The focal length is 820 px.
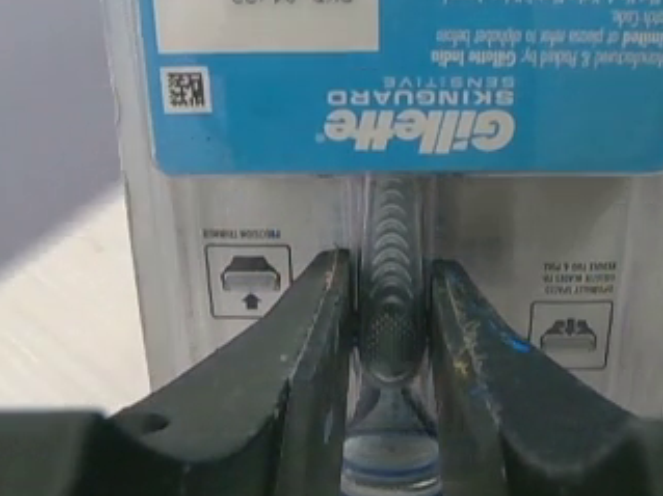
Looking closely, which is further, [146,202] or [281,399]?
[146,202]

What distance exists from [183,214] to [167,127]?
2.6cm

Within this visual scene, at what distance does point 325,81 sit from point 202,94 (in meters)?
0.018

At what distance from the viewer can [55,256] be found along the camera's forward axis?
17.09 inches

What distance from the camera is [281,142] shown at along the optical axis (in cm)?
12.1

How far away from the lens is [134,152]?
0.459 ft

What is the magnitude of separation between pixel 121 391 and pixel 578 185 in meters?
0.272

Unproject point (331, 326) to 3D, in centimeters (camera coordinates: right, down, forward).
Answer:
(0.0, 1.0, 11.1)

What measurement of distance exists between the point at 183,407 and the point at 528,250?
0.082 meters

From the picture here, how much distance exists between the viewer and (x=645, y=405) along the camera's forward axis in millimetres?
160

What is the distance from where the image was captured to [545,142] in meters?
0.118

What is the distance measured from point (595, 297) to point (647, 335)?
1.4cm

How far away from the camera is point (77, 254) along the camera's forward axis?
1.419 feet

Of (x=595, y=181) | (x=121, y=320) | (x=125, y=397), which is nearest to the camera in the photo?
(x=595, y=181)

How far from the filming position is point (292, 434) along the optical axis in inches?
2.86

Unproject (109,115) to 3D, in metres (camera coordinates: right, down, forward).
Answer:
(-0.147, -0.089, 0.548)

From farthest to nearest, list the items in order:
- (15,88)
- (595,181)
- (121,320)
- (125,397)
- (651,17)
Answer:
(15,88), (121,320), (125,397), (595,181), (651,17)

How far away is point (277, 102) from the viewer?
11.9cm

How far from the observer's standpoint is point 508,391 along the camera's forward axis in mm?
85

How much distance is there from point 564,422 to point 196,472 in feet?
0.142

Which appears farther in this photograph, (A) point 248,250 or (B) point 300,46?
(A) point 248,250

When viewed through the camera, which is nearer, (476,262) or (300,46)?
(300,46)

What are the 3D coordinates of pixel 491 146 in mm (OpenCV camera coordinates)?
(24, -15, 118)
